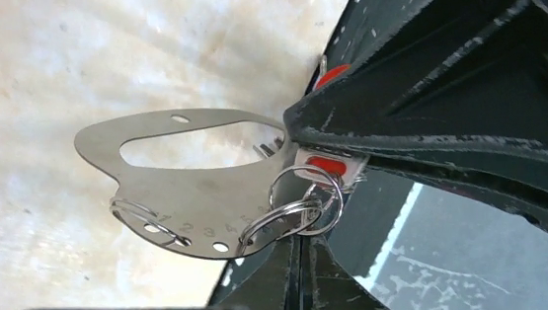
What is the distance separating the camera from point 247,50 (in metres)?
0.251

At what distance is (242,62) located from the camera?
252mm

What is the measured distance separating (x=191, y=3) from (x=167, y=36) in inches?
0.84

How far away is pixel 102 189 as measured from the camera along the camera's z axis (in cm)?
23.7

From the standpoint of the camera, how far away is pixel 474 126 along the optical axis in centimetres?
11.3

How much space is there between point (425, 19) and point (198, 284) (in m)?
0.216

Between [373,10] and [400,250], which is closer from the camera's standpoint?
[373,10]

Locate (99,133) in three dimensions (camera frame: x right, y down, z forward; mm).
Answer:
(-90, -11, 229)

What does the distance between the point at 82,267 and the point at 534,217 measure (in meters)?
0.227

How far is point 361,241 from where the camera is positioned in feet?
1.052

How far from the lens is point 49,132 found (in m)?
0.220

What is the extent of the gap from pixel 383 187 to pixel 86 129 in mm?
203

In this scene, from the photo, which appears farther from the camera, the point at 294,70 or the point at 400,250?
the point at 400,250

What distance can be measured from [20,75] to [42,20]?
0.091ft

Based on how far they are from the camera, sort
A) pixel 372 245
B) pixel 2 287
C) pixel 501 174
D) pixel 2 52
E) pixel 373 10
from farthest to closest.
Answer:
1. pixel 372 245
2. pixel 373 10
3. pixel 2 287
4. pixel 2 52
5. pixel 501 174

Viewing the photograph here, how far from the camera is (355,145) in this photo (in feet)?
0.426

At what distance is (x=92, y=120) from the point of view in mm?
227

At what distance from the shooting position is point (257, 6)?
0.809ft

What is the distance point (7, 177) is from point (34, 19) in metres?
0.077

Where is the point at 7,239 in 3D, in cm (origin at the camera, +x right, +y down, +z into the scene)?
(-13.6, 4.4, 22.4)

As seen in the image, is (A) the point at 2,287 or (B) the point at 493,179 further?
(A) the point at 2,287

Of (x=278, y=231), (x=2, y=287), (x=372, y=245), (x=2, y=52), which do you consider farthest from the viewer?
(x=372, y=245)

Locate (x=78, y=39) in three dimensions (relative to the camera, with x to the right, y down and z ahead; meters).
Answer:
(-0.094, -0.055, 0.215)
